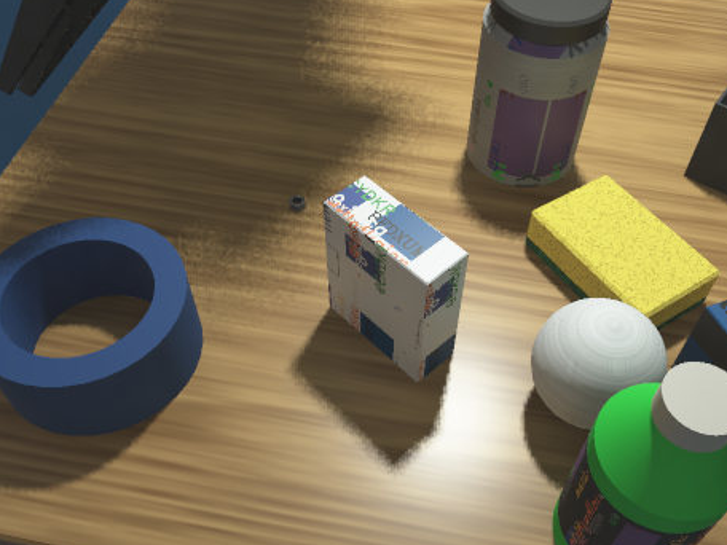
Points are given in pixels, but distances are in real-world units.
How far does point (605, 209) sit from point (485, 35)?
0.124 metres

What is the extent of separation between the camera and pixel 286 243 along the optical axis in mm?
483

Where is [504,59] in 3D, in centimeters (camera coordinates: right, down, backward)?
(8.1, -12.1, -44.4)

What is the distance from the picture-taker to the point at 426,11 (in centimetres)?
64.7

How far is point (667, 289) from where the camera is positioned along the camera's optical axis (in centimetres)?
42.0

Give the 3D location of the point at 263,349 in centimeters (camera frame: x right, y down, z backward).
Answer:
(-5.5, 4.3, -43.1)

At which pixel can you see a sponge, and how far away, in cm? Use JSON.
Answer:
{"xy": [619, 252], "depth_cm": 43.8}

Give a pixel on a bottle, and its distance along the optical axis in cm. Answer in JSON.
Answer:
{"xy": [652, 478], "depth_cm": 27.6}

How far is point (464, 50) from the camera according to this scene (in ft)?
2.010

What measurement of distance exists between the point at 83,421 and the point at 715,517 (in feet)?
0.954

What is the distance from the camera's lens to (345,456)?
0.389 m

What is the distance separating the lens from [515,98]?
0.456 m

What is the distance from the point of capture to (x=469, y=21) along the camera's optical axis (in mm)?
638

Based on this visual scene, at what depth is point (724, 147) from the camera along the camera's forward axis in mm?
489
